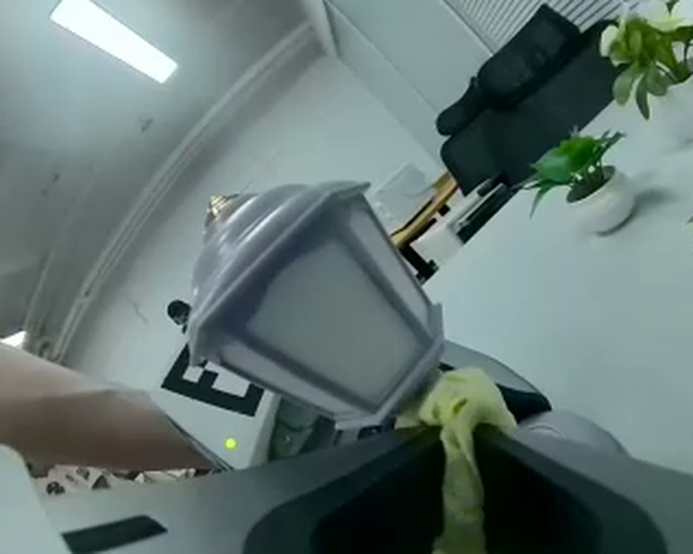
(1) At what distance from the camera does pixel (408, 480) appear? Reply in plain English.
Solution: About 0.084 meters.
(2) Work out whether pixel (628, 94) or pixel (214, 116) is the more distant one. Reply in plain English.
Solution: Pixel (214, 116) is further away.
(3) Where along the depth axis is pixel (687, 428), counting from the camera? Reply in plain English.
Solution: Close to 0.083 meters.
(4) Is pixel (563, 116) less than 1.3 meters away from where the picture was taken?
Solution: Yes.
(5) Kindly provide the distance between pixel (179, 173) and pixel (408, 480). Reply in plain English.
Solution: My estimate is 4.154 meters.
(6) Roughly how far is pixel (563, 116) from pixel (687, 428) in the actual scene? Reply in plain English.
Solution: Close to 0.878 meters.
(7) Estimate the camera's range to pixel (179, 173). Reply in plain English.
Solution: 3.604 meters or so.
